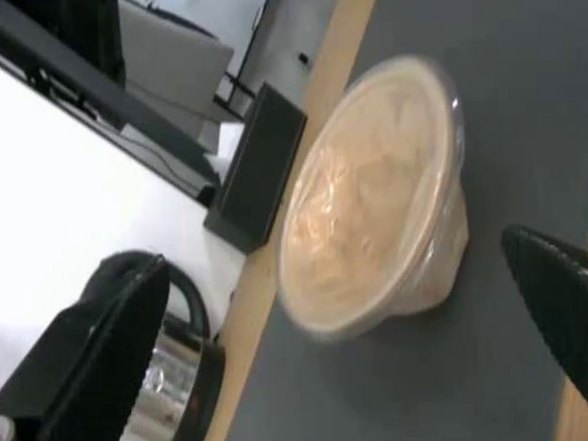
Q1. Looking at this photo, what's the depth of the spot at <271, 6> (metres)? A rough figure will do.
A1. 3.22m

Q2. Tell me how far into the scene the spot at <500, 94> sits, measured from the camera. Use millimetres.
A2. 273mm

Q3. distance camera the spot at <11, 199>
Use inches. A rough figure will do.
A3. 24in

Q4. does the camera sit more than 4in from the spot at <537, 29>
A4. yep

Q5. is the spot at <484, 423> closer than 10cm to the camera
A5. nope

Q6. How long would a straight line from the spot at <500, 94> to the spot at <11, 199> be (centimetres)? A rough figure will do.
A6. 67cm

